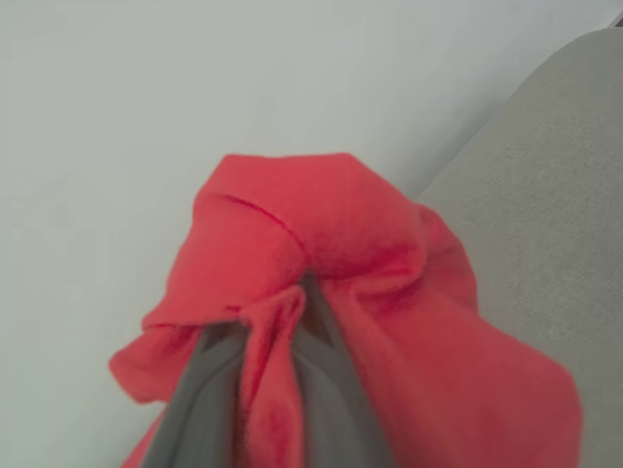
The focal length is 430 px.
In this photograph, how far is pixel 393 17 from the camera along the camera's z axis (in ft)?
1.846

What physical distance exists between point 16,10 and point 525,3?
71.0 cm

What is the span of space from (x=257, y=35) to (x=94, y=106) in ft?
0.612

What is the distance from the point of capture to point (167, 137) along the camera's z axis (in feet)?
1.504

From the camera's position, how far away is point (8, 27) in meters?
0.340

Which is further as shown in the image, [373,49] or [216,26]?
[373,49]

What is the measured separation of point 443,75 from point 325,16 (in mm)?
243

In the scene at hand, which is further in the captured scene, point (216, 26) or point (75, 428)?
point (75, 428)

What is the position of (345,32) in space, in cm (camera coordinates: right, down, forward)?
(4.2, -24.6, 53.1)

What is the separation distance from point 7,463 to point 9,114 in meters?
0.445

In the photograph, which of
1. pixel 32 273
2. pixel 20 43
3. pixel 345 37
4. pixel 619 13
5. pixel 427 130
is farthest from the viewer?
pixel 619 13

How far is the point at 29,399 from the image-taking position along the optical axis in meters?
0.492

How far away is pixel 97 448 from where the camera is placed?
0.587 meters

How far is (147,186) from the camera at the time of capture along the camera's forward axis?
46.8cm

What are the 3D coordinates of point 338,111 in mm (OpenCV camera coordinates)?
(36, -163, 578)

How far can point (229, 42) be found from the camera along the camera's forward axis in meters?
0.453

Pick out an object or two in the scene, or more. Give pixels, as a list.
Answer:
- garment (398, 350)

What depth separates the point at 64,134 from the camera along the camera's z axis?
0.398 meters
